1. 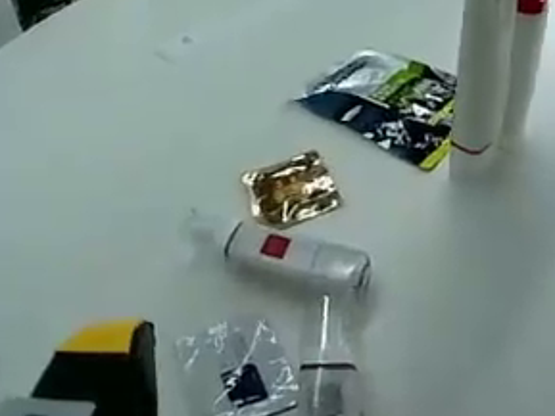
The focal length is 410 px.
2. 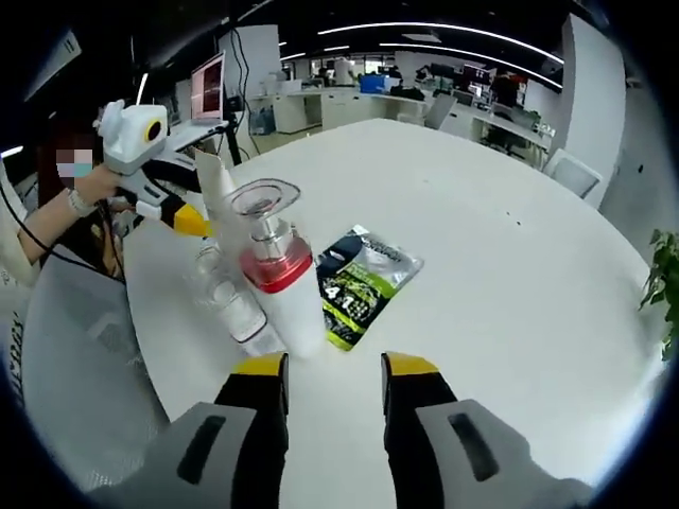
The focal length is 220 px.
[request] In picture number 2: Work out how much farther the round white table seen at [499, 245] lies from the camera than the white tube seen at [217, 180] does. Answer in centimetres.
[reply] about 19.5 cm
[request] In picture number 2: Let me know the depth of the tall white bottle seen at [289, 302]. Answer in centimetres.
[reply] about 13.2 cm
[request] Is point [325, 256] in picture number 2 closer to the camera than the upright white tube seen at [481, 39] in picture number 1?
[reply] nope
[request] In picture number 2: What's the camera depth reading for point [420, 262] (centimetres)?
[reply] about 28.3 cm
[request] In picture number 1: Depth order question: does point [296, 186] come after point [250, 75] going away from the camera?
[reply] nope
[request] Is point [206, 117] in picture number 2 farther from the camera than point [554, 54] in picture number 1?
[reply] yep
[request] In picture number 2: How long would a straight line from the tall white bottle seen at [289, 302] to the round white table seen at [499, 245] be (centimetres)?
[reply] about 34.5 cm
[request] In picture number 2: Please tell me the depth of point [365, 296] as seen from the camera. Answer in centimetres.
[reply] about 24.8 cm
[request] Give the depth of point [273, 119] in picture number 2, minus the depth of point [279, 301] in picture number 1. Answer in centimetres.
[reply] 293.8 cm
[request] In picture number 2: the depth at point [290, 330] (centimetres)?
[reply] about 15.4 cm
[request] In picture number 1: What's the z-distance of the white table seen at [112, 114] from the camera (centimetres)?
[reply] about 42.7 cm
